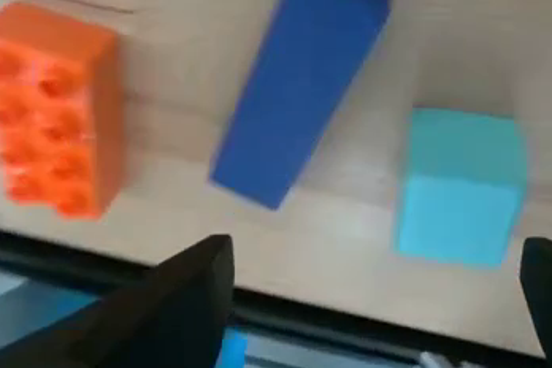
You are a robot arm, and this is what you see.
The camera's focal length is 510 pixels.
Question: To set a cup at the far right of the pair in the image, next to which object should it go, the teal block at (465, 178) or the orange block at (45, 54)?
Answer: the teal block

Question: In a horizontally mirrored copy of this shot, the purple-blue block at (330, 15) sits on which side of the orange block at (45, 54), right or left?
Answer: left

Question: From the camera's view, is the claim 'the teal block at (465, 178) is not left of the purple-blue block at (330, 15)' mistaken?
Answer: no

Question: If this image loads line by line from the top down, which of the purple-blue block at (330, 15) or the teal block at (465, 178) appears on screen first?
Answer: the purple-blue block

